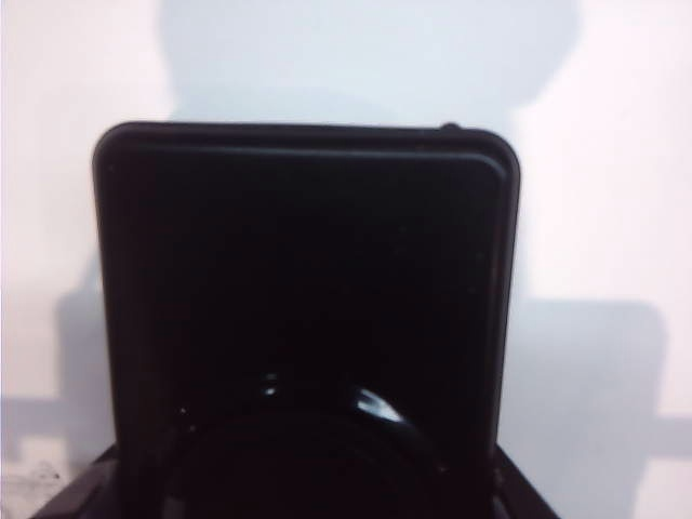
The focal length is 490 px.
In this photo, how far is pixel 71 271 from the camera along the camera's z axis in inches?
4.49

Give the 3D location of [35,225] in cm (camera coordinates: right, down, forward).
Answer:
(-7.2, -0.7, 11.2)

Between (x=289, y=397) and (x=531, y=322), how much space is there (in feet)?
0.198

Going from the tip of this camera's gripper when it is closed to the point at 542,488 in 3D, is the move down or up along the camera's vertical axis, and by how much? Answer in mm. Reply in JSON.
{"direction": "down", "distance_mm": 20}

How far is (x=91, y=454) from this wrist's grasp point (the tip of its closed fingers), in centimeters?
6.6

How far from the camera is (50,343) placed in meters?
0.119

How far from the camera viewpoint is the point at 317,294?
8.2cm

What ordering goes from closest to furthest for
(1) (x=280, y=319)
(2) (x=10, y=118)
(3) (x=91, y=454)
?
1. (1) (x=280, y=319)
2. (2) (x=10, y=118)
3. (3) (x=91, y=454)

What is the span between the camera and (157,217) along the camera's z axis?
0.082 metres

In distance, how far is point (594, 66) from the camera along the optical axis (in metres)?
0.099

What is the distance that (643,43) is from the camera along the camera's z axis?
0.097 meters

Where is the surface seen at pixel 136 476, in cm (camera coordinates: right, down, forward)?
(-3.8, 3.9, 8.8)

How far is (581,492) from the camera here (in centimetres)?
12.3

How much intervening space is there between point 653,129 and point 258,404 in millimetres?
95

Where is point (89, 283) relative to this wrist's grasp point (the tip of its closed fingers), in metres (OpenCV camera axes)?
(-0.052, -0.031, 0.019)

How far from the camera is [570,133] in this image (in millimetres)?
102

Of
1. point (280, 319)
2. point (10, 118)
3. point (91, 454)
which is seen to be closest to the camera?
point (280, 319)

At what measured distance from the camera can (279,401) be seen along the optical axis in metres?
0.084

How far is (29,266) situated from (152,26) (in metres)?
0.061

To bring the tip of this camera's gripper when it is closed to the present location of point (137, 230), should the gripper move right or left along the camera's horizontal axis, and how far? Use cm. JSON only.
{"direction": "left", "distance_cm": 2.7}

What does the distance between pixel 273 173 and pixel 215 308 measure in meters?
0.025

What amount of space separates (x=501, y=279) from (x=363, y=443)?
36mm

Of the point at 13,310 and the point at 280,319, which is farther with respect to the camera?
the point at 13,310

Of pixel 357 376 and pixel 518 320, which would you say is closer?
pixel 357 376

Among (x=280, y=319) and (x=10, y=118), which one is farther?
(x=10, y=118)

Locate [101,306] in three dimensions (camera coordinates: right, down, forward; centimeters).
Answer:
(-5.9, 1.1, 11.6)

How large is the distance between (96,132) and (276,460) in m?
0.077
